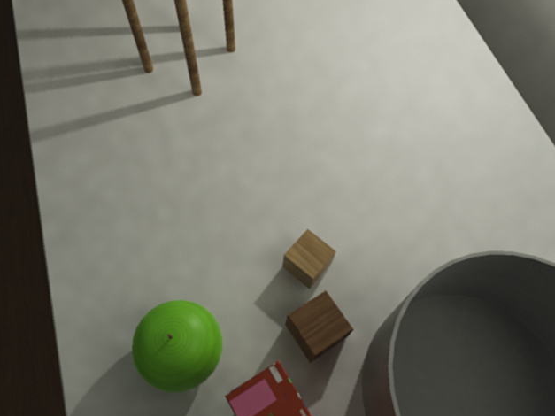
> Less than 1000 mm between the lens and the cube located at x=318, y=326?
Yes
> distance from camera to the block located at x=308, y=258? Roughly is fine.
457 mm
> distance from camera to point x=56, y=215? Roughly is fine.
507 mm
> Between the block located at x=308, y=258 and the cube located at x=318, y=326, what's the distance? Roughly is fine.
66 mm
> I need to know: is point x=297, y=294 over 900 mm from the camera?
No
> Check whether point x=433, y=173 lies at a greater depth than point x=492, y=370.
Yes
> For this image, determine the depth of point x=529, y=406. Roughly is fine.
436 mm
